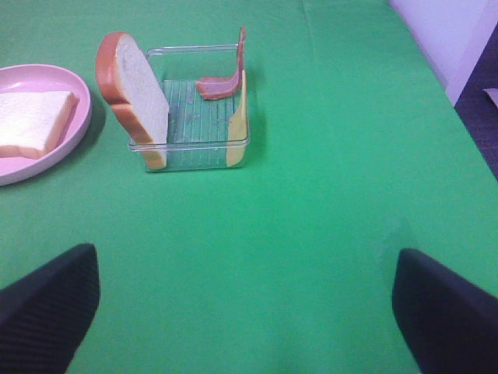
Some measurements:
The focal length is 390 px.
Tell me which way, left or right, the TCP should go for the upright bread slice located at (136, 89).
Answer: Left.
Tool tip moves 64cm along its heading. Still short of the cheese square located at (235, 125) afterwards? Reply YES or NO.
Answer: NO.
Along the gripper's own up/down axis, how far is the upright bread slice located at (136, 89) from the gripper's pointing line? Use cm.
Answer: 0.9cm up.
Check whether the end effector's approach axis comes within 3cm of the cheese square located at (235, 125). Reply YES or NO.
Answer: NO.
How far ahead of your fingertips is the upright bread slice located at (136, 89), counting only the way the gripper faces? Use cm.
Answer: 31.5cm.
